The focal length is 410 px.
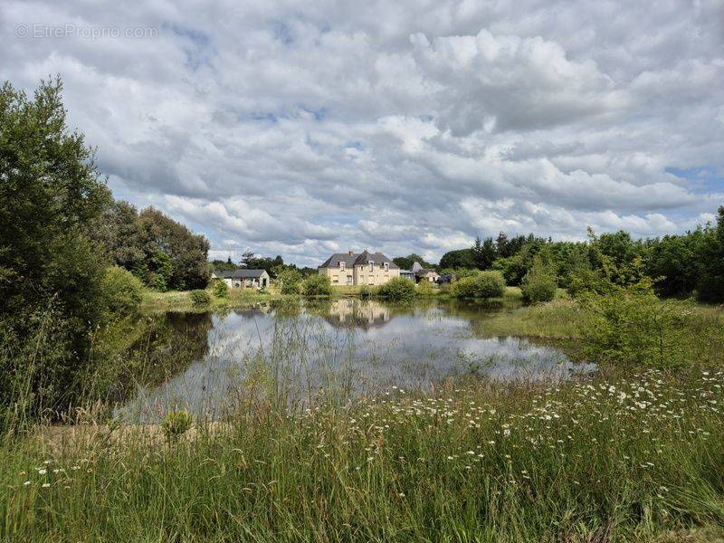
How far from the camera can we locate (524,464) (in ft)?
11.8

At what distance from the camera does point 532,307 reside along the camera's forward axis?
1443 inches

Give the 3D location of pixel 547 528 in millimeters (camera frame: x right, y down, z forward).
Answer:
(1301, 1810, 2854)

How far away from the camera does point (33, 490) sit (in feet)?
9.24

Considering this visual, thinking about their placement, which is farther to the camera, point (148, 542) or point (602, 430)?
point (602, 430)

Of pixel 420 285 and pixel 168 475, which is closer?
pixel 168 475

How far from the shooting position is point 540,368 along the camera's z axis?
47.3 ft

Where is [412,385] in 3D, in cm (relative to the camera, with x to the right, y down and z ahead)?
(138, 316, 1119)

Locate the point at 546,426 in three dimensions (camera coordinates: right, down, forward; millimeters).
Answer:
(1965, 1656, 4332)

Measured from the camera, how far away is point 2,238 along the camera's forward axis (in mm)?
11219

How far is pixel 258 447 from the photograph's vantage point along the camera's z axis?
3615mm

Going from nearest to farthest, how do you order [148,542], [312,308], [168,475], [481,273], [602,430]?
[148,542] < [168,475] < [602,430] < [312,308] < [481,273]

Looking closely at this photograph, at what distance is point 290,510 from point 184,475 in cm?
95

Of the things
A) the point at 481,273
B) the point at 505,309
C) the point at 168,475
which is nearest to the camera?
the point at 168,475

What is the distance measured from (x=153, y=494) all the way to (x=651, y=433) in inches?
185

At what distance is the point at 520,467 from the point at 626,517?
814 millimetres

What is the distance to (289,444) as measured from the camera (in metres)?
3.50

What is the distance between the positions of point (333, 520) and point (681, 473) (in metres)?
2.97

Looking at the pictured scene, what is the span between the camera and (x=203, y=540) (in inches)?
109

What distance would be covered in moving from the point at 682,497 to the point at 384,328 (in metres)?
26.2

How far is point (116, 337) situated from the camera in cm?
1355

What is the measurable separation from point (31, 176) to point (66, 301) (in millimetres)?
3714
